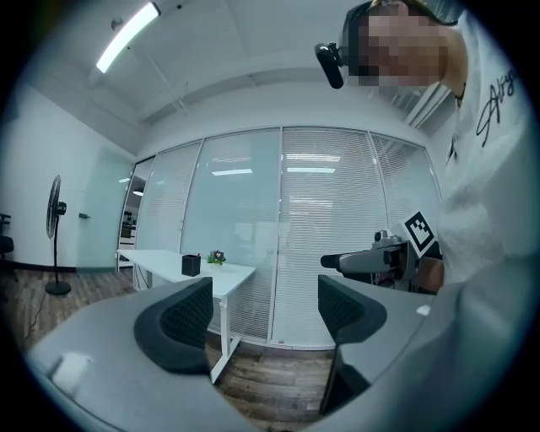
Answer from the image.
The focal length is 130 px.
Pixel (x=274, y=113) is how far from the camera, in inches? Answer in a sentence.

The depth is 57.2 inches.

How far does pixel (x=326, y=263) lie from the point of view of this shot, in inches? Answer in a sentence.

Pixel (x=326, y=263) sits about 7.9 inches away.

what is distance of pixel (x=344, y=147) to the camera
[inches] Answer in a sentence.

The depth is 48.3 inches.

